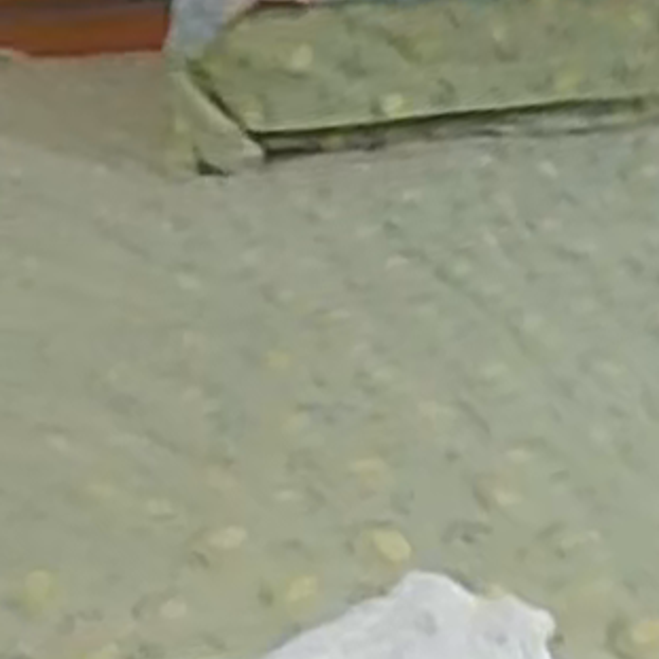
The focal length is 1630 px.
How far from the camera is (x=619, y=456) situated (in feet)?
3.312

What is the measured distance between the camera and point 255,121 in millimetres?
1508

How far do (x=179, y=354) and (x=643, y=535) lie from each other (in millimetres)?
426

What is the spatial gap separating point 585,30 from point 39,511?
0.687m

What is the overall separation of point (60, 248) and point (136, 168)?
0.216 m

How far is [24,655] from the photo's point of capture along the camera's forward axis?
898 millimetres

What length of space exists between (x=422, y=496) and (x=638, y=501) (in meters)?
0.129

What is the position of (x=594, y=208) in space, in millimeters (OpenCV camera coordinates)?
(220, -100, 1359)

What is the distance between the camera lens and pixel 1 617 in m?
0.939

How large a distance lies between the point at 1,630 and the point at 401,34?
713 mm

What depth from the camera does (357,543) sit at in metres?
0.955

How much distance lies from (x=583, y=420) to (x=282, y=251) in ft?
1.186

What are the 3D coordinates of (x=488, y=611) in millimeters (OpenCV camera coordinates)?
(83, 148, 850)

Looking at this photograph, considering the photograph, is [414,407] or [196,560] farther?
[414,407]

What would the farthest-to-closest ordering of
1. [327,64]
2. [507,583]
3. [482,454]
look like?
1. [327,64]
2. [482,454]
3. [507,583]

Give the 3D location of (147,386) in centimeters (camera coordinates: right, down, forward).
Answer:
(-13.0, 4.1, 116.6)

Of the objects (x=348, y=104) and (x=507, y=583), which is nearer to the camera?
(x=507, y=583)

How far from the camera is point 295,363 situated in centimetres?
114.3

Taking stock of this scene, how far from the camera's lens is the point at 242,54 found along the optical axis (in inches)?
57.39

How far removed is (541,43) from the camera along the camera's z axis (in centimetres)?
144.9

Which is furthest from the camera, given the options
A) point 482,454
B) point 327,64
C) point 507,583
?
point 327,64

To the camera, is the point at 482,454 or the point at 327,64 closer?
the point at 482,454

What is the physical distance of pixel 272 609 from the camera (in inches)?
35.30
